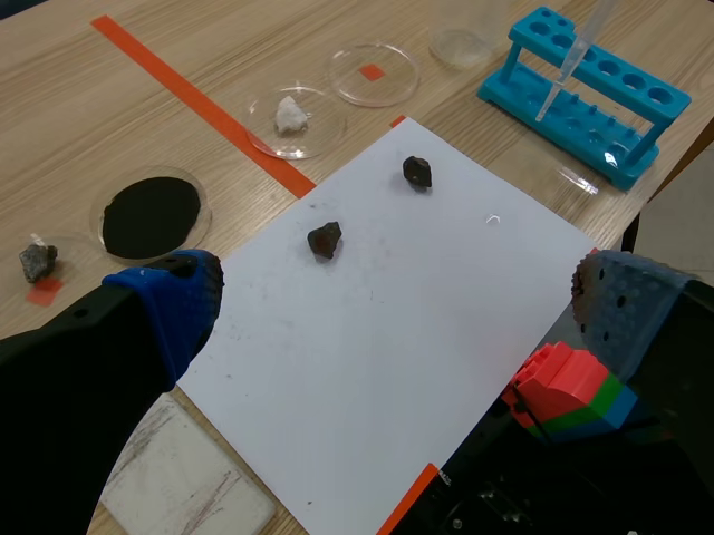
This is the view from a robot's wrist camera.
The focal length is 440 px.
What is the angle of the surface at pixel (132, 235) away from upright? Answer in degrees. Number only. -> 89
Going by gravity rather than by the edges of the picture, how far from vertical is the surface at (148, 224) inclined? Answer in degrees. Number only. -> 89
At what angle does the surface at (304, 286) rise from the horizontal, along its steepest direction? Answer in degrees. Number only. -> 1
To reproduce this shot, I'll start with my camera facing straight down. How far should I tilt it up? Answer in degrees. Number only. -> 29
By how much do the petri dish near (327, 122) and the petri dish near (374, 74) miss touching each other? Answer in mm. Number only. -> 11
